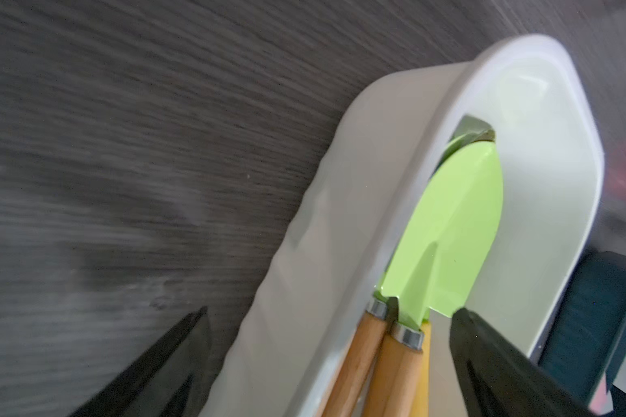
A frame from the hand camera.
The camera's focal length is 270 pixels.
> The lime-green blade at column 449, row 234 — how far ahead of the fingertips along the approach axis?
0.066 metres.
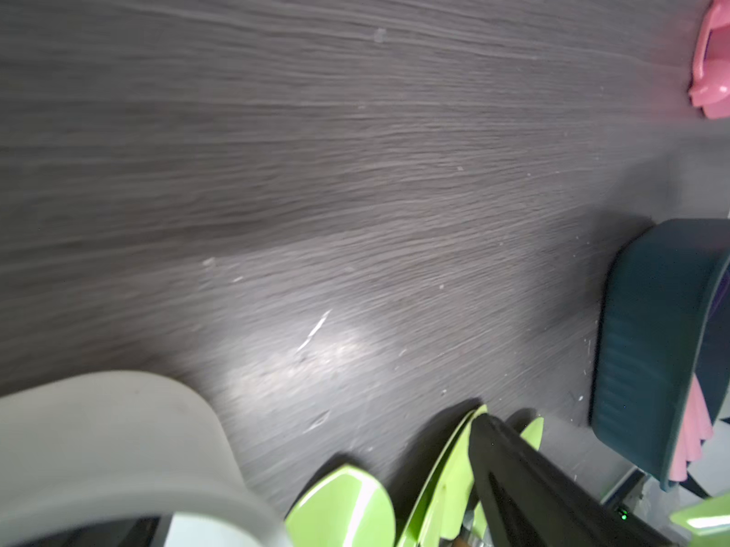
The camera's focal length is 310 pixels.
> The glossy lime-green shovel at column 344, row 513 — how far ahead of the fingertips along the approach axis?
0.027 metres.
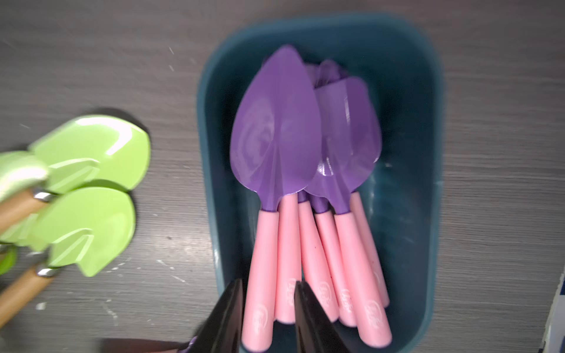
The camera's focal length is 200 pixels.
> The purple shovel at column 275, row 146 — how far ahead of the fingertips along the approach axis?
0.085 metres.
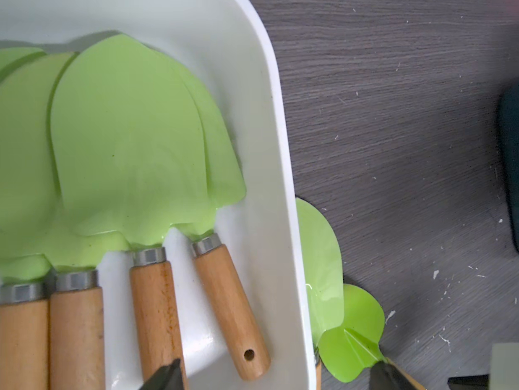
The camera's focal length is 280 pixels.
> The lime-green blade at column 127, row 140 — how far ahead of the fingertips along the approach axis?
0.082 metres.
